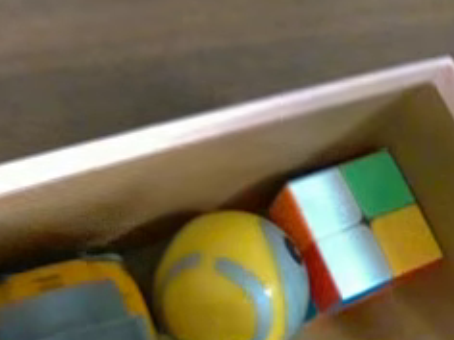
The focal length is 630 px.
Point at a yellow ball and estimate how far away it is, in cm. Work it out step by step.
Pixel: (231, 289)
Opposite edges: (179, 339), (284, 235)
Size in the image = sqrt((284 - 179)^2 + (339 - 235)^2) = 148 px
Physical size: about 5.3 cm
Distance from the camera = focal length * physical size / size in the image = 630 * 5.3 / 148 = 22.6 cm
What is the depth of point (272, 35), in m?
0.33
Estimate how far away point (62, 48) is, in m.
0.29
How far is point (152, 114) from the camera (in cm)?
29.6
